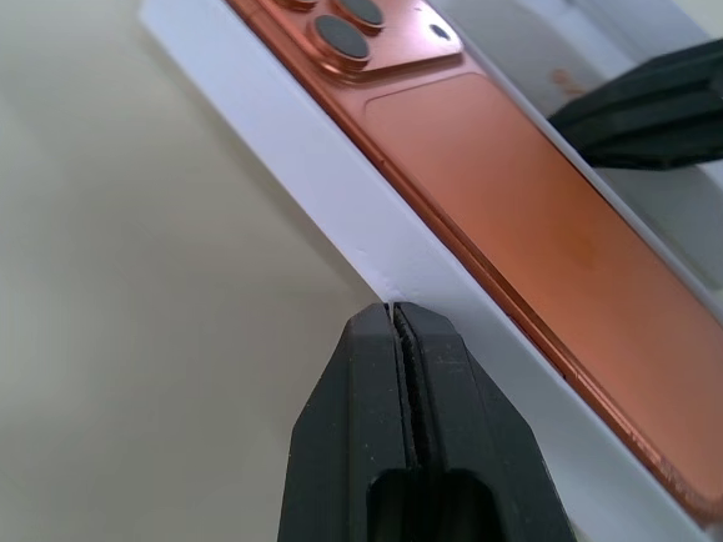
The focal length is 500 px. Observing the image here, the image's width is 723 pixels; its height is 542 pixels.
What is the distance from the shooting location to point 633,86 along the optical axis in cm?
13.9

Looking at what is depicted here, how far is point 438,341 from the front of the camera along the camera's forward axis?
7.5 cm

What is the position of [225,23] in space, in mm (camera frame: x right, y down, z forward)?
(-28, -51, 100)

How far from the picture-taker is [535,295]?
9.5 cm

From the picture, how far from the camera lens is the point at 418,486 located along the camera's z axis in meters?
0.059

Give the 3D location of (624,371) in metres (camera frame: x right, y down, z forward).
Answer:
(0.051, 0.020, 0.097)

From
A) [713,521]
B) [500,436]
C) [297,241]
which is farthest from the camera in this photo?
[297,241]

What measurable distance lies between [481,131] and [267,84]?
5.2cm

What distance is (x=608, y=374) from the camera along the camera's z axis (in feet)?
0.309

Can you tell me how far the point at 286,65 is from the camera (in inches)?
3.94

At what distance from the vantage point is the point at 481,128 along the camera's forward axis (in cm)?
12.1

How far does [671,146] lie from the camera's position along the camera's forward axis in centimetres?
13.7

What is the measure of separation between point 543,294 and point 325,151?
51 millimetres

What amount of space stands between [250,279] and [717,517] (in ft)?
0.343

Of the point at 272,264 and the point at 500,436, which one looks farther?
the point at 272,264

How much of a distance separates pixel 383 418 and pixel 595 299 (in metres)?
0.065

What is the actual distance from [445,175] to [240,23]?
0.052m

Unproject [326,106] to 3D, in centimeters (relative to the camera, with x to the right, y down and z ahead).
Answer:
(-0.7, -3.3, 9.9)

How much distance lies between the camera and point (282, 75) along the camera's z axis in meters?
0.098

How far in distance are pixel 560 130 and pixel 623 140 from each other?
0.74 inches

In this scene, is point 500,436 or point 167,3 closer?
point 500,436

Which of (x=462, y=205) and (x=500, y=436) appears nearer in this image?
(x=500, y=436)

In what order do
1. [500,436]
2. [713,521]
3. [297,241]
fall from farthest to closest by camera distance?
[297,241], [713,521], [500,436]
